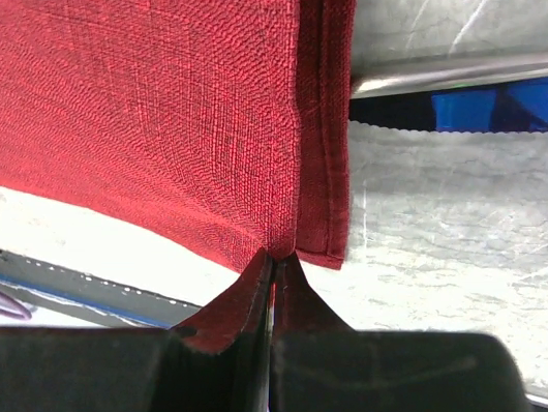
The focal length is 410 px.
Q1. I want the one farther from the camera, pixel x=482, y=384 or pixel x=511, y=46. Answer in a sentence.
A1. Pixel x=511, y=46 sits farther back.

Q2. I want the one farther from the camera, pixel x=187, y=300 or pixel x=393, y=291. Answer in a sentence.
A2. Pixel x=187, y=300 sits farther back.

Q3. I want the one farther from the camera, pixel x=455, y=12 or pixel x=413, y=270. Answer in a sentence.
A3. Pixel x=413, y=270 sits farther back.

